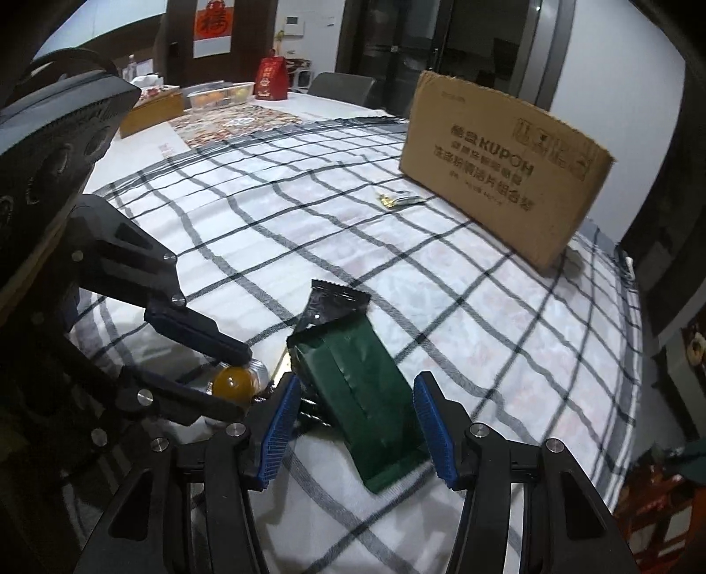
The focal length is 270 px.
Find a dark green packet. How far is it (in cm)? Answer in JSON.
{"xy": [364, 393], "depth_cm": 12.4}
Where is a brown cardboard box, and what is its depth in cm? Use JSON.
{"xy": [506, 162], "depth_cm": 21.6}
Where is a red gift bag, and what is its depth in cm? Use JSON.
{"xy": [273, 80], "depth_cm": 69.3}
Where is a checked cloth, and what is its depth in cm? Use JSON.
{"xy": [260, 214], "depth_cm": 24.3}
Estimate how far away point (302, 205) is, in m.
0.26
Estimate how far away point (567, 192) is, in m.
0.18
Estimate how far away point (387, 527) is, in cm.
9.8
